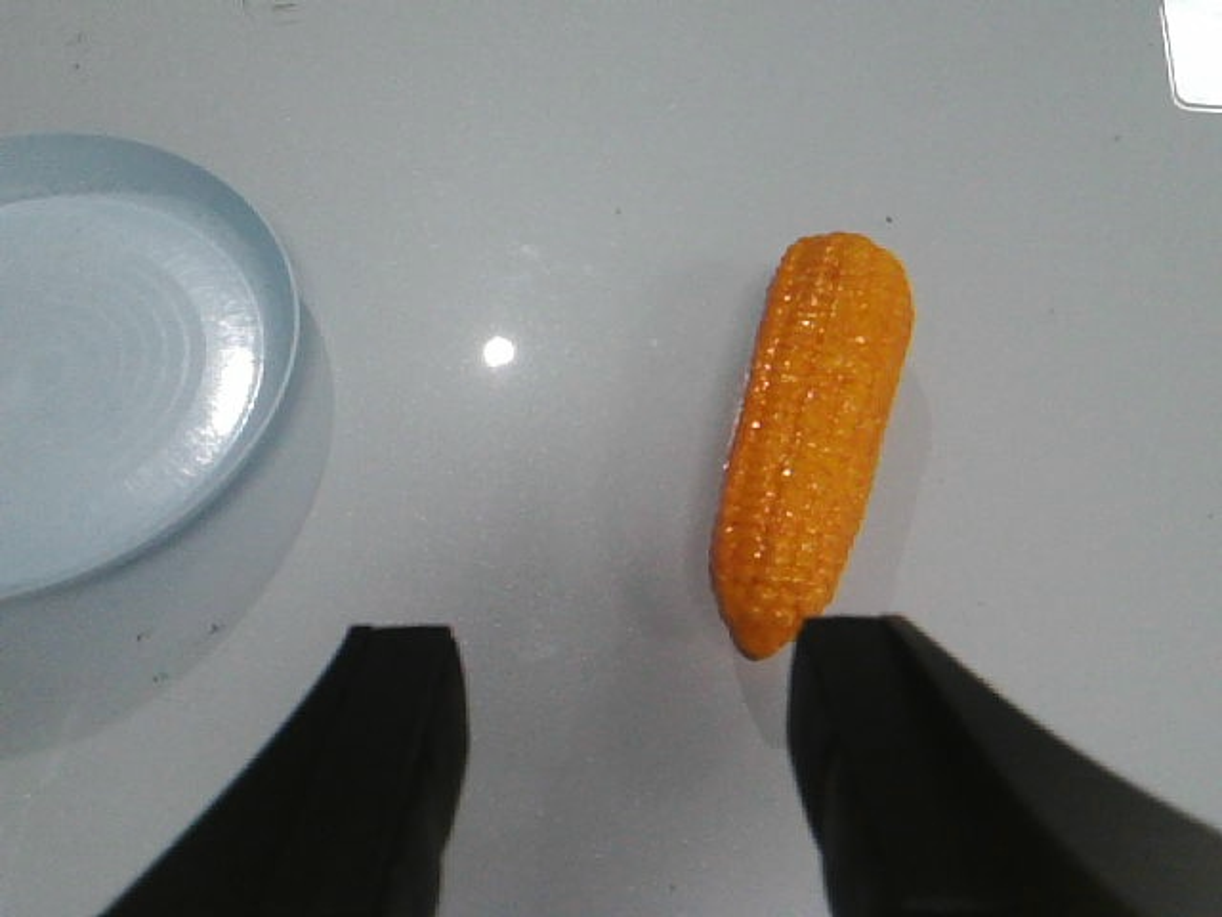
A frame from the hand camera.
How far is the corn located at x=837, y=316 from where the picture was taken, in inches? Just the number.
10.9

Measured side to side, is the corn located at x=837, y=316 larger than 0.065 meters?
No

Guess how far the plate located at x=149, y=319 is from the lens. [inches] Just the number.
13.6

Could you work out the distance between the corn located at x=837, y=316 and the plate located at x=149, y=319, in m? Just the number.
0.244

